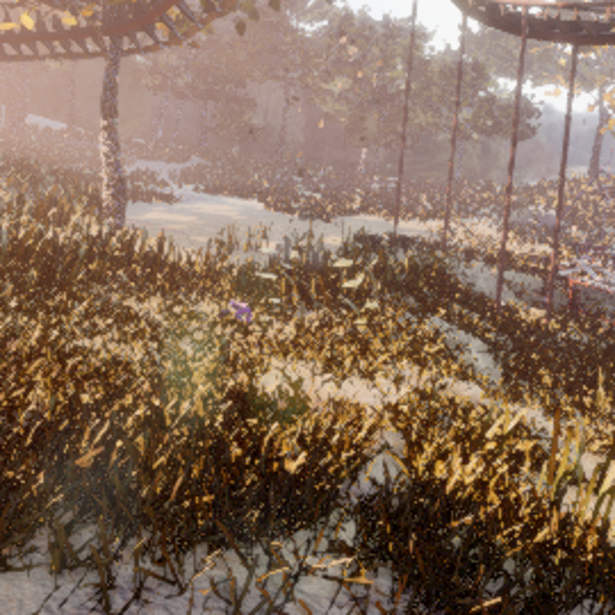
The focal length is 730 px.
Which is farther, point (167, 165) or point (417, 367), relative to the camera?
point (167, 165)

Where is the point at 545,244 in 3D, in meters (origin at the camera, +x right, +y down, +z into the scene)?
(12.84, -3.62, 38.76)

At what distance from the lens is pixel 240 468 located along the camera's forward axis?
23.5 feet

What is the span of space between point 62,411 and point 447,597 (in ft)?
14.0

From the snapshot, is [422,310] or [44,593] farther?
[422,310]

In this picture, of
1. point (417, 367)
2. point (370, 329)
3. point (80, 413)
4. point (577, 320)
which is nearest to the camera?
point (80, 413)

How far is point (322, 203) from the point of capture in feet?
141

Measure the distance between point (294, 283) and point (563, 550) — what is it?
12.7 metres

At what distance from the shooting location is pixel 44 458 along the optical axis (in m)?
6.42

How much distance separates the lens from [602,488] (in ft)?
37.6

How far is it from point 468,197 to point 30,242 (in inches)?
1595

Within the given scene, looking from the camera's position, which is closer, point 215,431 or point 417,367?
point 215,431

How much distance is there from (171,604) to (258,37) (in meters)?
71.2

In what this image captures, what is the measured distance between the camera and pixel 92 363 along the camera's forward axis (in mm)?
9708

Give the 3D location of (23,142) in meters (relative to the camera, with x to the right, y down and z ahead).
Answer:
(-23.21, -13.93, 59.14)

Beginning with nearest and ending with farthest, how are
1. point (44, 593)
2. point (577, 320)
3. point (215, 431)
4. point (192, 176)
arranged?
point (44, 593)
point (215, 431)
point (577, 320)
point (192, 176)

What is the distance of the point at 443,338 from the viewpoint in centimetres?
1651

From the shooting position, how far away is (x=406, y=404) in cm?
1113

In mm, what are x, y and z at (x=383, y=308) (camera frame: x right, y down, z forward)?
(1787, -118, 17038)

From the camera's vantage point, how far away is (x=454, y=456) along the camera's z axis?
858 cm

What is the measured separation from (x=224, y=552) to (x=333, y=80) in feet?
248

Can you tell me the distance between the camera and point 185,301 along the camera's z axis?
17059mm

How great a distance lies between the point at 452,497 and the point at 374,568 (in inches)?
87.3
